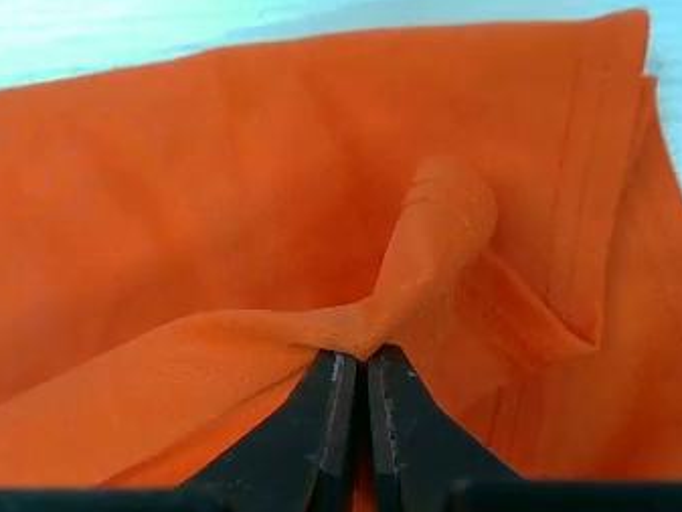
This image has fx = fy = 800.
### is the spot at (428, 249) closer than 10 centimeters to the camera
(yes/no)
No.

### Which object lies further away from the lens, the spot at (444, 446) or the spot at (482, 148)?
spot at (482, 148)

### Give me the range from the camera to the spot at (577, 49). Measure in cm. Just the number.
20.1

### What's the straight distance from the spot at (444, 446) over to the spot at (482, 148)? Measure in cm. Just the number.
12.3

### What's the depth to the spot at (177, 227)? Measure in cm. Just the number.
20.8

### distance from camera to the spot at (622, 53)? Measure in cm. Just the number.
20.1

